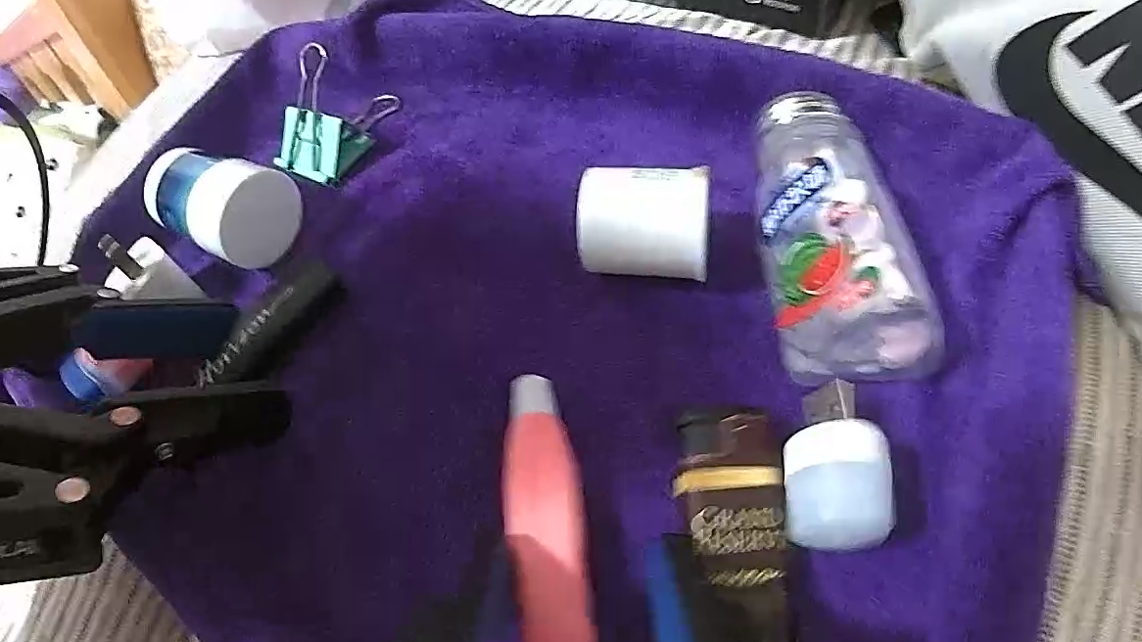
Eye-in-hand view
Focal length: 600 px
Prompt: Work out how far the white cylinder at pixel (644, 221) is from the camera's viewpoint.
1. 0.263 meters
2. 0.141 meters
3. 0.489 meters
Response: 2

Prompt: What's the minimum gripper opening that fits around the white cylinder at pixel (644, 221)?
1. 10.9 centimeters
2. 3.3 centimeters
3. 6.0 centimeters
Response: 2

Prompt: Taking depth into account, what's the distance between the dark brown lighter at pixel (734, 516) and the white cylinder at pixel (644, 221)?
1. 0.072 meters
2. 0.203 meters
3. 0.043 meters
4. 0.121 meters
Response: 1

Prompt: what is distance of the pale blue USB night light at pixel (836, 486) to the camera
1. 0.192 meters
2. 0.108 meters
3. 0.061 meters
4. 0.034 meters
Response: 2

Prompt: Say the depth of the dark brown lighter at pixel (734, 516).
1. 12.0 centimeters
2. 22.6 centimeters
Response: 1

